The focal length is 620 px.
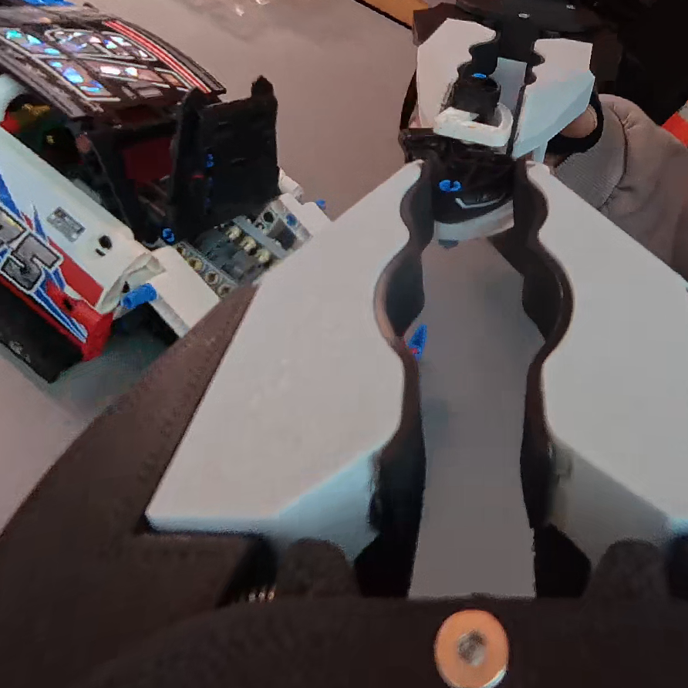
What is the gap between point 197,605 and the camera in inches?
2.60

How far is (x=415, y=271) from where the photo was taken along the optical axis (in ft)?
0.342

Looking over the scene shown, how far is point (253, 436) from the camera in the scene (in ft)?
0.260

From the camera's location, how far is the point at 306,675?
0.056m

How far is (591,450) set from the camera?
0.070 metres

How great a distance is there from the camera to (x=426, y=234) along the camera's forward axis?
0.124 metres

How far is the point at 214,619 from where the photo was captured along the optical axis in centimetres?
6.1

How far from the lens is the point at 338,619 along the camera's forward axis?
5.9cm

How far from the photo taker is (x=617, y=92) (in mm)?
1092
